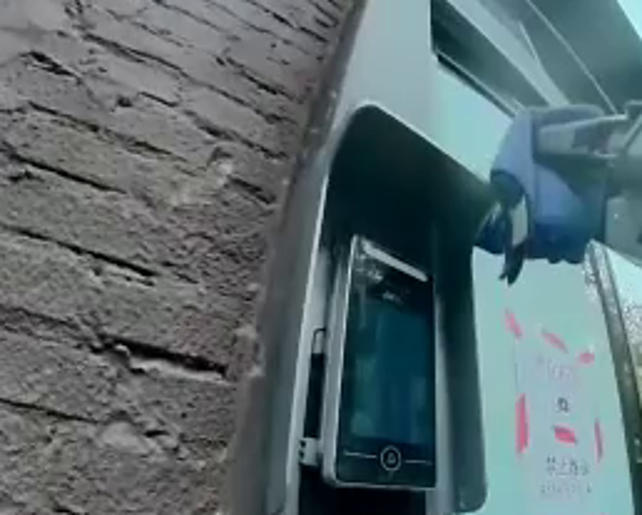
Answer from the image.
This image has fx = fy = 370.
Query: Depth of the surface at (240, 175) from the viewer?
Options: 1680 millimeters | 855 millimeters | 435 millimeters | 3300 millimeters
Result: 435 millimeters
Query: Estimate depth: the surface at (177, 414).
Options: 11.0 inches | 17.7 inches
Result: 11.0 inches
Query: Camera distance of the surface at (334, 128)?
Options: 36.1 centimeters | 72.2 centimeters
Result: 36.1 centimeters
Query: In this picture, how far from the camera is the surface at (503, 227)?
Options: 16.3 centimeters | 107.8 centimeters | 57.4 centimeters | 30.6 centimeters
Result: 30.6 centimeters
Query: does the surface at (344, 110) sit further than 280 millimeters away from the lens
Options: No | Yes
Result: Yes
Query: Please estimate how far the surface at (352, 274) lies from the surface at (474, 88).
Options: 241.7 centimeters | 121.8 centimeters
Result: 121.8 centimeters
